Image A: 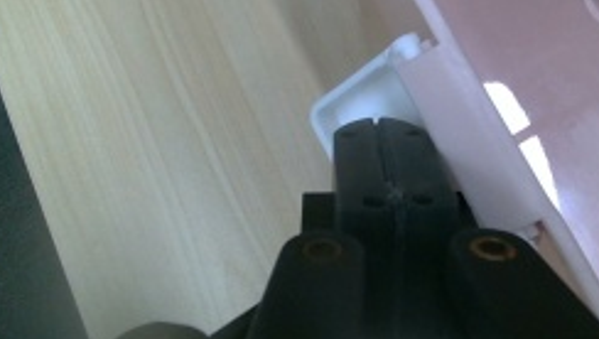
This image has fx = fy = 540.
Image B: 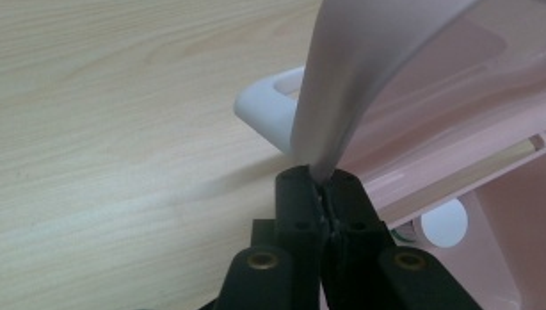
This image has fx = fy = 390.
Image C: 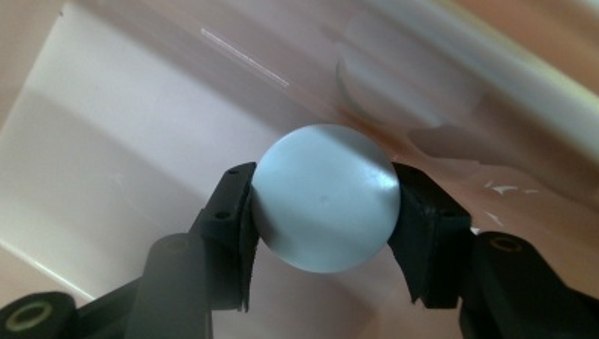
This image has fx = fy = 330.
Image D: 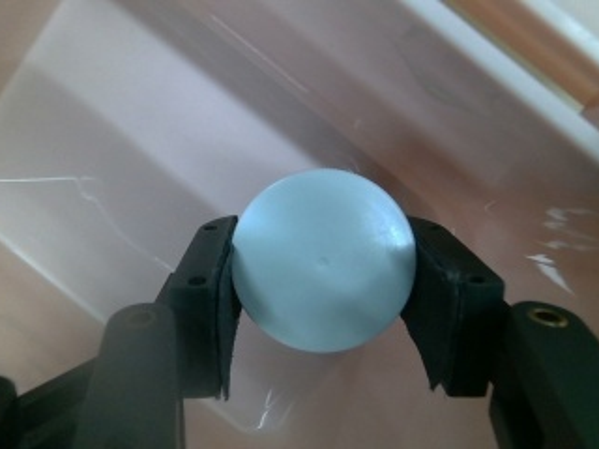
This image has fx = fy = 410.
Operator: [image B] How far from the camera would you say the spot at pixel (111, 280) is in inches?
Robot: 11.5 inches
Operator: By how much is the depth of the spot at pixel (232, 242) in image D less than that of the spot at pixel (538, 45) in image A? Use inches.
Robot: 4.1 inches
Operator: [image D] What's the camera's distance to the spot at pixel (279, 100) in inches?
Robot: 7.0 inches
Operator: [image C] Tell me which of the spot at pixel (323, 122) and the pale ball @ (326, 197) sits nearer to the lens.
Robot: The pale ball @ (326, 197)
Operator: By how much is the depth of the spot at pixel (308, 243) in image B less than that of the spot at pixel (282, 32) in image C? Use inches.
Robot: 2.6 inches
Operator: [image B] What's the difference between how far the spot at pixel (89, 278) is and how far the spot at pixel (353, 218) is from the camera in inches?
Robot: 8.0 inches
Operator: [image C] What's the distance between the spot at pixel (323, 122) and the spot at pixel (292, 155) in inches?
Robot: 2.6 inches
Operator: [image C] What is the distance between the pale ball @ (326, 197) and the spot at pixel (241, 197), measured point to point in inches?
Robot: 0.9 inches
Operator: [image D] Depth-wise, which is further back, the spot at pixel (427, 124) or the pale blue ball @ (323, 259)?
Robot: The spot at pixel (427, 124)
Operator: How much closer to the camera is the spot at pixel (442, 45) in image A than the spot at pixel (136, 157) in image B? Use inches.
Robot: 9.0 inches
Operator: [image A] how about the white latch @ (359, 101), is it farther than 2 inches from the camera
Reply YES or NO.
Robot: YES
